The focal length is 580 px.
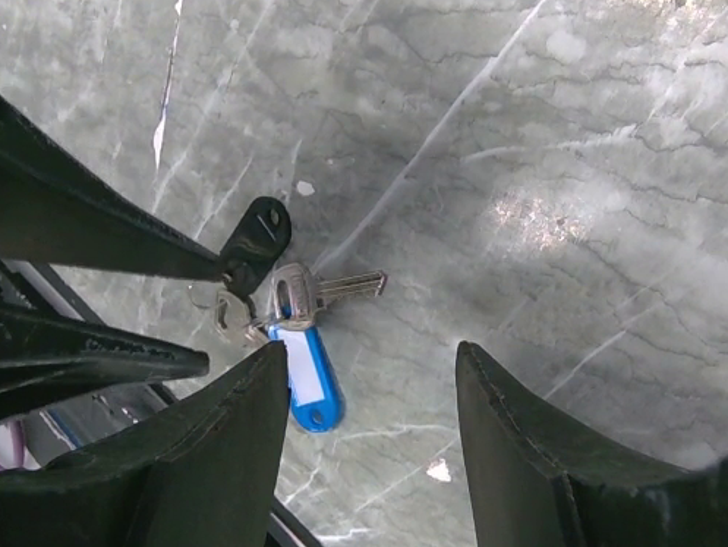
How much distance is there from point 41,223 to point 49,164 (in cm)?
2.1

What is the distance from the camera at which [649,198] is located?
0.439ft

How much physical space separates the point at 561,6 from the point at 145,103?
0.601ft

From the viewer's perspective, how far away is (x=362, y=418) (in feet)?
0.681

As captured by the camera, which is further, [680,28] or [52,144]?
[52,144]

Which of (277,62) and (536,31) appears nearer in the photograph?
(536,31)

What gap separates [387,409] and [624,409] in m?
0.080

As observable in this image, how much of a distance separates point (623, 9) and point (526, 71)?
26 millimetres

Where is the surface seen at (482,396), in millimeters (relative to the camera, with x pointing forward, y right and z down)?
(104, 22, 22)

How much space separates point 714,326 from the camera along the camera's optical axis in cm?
13.0

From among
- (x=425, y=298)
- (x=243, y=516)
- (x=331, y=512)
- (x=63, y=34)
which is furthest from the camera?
(x=63, y=34)

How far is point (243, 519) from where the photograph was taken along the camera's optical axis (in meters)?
0.105

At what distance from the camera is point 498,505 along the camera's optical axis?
89 millimetres

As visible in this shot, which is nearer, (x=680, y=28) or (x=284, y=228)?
(x=680, y=28)

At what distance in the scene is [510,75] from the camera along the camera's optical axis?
150 millimetres

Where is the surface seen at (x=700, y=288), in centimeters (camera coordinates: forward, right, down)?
(13.0, 7.9, 0.3)

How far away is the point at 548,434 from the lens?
3.31 inches

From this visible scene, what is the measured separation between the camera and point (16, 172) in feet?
0.473

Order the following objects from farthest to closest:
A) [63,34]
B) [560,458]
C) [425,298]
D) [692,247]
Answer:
[63,34] → [425,298] → [692,247] → [560,458]

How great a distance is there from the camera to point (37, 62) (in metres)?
0.306

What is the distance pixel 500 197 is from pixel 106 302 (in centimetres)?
23.6

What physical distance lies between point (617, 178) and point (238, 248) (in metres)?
0.144

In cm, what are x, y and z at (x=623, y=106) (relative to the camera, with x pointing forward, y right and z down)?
(13.4, 6.1, -4.0)
